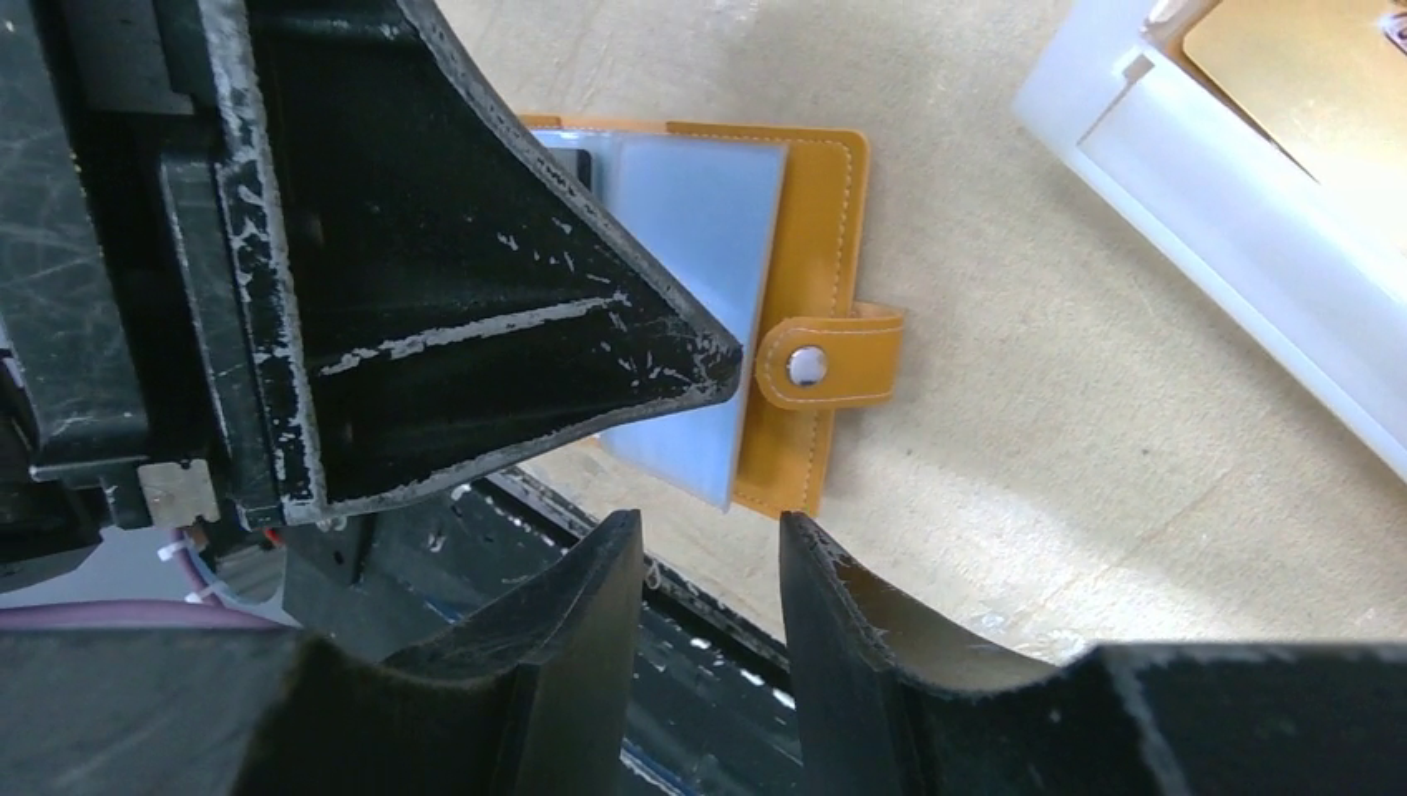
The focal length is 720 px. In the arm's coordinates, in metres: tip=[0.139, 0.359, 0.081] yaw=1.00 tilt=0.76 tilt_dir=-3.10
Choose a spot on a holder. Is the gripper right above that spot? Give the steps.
Holder: at (822, 208)
Spot straight below the gripper: (804, 467)
Error right in the picture ≈ 0.004 m
Error up in the picture ≈ 0.067 m
Picture right, in the arm's axes = (cos(yaw), sin(yaw)) = (cos(1.00), sin(1.00)) = (0.540, 0.841)
Picture up, in the arm's axes = (-sin(yaw), cos(yaw)) = (-0.841, 0.540)
Move = error right × picture right + error up × picture up = 0.004 × (0.540, 0.841) + 0.067 × (-0.841, 0.540) = (-0.054, 0.040) m
Target = tip + move = (0.139, 0.359) + (-0.054, 0.040) = (0.085, 0.399) m
Length of the move = √((-0.054)² + 0.040²) = 0.067 m
Lined up (within 0.02 m)? 0.067 ≥ 0.02, so no
